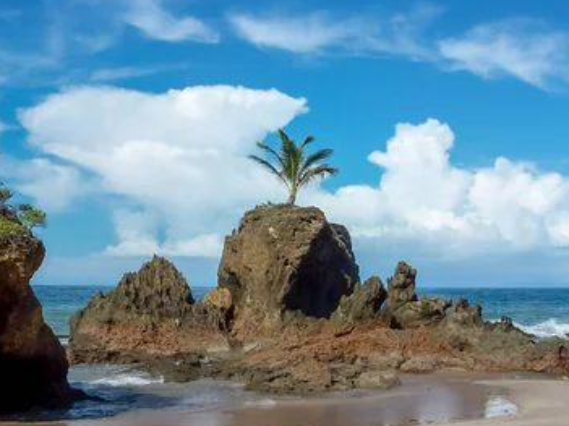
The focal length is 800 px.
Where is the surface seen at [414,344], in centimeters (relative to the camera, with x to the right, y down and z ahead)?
(460, 464, 2828)

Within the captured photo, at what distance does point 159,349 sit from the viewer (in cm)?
3228

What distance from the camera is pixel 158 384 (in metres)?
23.2

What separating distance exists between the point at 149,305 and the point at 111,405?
16276 millimetres

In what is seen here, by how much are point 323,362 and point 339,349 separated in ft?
8.53

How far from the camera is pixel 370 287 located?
31412mm

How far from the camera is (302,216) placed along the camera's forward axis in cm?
3525

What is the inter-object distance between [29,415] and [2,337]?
160 centimetres

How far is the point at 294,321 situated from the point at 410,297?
4975 millimetres

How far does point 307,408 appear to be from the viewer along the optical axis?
17799mm

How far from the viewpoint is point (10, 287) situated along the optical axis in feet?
50.9

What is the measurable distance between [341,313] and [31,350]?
16991mm

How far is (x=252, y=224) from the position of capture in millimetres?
36437

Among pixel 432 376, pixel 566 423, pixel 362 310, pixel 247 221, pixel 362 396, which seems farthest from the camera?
pixel 247 221

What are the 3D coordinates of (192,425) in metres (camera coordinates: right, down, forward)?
(-1.78, 4.09, 15.58)

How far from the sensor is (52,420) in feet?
51.1

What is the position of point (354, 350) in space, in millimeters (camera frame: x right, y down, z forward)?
(2489, 4901, 28511)

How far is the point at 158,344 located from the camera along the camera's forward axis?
3256 cm

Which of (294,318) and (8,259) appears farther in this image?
(294,318)

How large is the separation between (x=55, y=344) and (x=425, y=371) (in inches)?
493

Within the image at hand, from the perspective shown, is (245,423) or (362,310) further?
(362,310)

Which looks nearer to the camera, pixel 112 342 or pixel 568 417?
pixel 568 417

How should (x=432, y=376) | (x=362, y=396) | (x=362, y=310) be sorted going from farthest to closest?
(x=362, y=310)
(x=432, y=376)
(x=362, y=396)
